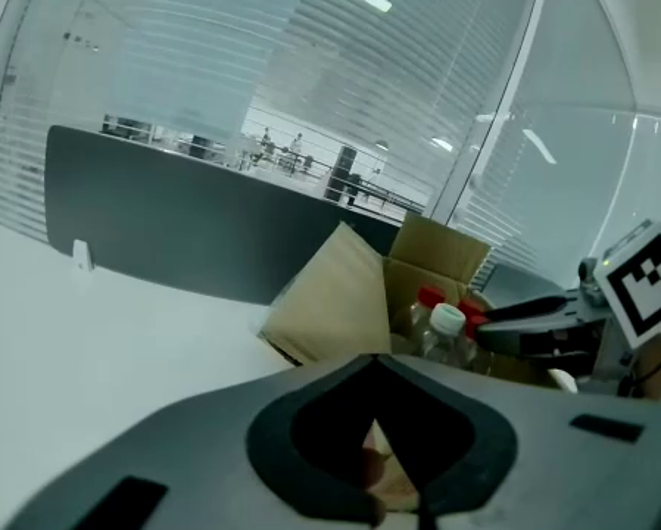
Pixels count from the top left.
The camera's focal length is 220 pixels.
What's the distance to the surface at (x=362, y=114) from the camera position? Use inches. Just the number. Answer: 14.8
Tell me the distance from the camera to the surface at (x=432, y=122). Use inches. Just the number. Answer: 15.5
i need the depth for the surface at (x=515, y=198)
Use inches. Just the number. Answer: 19.8
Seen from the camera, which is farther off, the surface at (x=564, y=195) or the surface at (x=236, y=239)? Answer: surface at (x=564, y=195)
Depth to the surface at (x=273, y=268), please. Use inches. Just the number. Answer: 17.0
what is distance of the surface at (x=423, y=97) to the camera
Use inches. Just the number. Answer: 14.3
